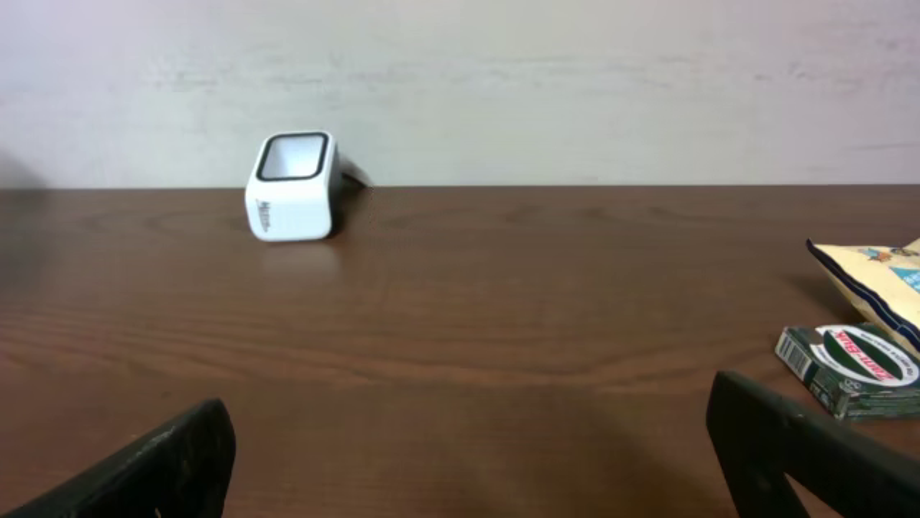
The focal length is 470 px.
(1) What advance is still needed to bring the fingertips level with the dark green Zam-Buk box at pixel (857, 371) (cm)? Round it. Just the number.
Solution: 16
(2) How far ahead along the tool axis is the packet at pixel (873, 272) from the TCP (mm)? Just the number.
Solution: 228
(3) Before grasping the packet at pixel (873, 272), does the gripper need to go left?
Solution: Nope
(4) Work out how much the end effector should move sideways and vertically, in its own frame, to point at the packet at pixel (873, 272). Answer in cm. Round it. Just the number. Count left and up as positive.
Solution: -30, -8
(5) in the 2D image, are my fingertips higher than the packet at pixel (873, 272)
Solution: Nope
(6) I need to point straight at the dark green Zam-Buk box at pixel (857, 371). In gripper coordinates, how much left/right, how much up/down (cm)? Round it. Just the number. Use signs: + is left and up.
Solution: -25, -11
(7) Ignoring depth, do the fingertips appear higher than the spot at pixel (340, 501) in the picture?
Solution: Yep
